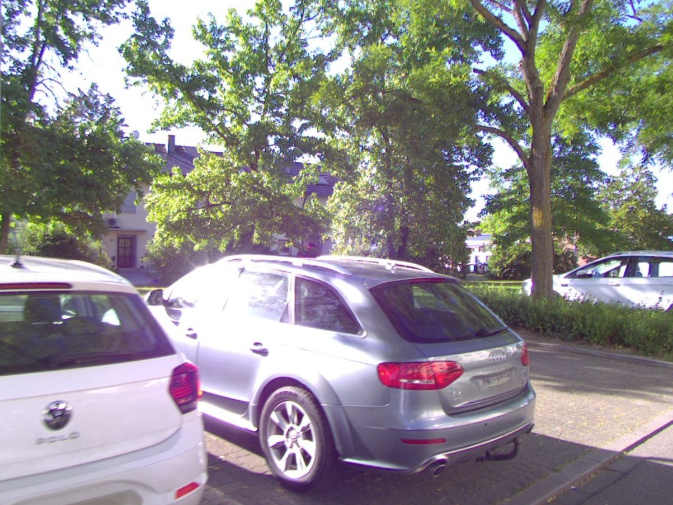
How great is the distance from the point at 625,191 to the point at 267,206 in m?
47.9

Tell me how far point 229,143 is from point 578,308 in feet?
39.8

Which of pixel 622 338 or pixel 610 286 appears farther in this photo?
pixel 610 286

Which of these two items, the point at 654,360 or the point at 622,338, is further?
the point at 622,338

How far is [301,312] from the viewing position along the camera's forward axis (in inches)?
152

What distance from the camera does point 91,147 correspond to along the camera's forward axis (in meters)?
15.8

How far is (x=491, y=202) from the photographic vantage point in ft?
116

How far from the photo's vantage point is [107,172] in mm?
15299

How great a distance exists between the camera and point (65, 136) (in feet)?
50.7

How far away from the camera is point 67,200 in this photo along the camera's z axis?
699 inches

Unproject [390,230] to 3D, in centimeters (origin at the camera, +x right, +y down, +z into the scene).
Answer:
(212, -84, 2303)

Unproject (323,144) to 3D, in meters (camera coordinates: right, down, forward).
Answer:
(-0.45, -3.27, 17.67)

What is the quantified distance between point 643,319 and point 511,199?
26279mm

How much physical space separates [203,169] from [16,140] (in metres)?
5.39

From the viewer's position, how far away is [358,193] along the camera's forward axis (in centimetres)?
2493

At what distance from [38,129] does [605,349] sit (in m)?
14.8

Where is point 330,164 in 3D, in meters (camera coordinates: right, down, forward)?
(-0.24, -2.96, 19.55)

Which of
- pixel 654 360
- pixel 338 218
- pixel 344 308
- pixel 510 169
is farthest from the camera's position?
pixel 510 169

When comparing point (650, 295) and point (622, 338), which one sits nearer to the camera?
point (622, 338)

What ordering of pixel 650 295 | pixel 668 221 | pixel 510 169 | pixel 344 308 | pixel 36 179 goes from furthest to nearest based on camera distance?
pixel 668 221
pixel 510 169
pixel 36 179
pixel 650 295
pixel 344 308

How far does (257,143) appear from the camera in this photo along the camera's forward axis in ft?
58.0

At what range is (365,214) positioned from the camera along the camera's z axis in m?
24.3

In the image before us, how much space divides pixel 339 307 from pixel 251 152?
53.7 ft
